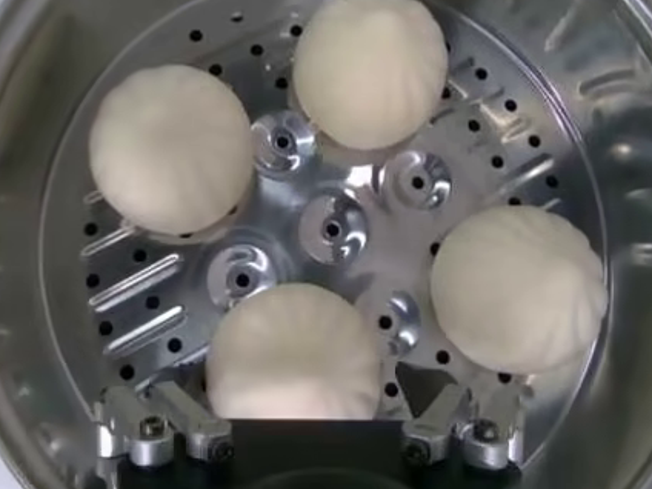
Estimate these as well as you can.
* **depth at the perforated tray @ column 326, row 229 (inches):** 10.1
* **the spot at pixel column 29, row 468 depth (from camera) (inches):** 5.9
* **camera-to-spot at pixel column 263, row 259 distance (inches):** 9.8
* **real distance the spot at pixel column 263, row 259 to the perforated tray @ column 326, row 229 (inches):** 1.4
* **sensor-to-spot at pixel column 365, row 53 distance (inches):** 9.0
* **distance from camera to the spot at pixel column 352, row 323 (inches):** 8.7
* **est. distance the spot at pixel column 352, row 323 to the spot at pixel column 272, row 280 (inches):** 1.9
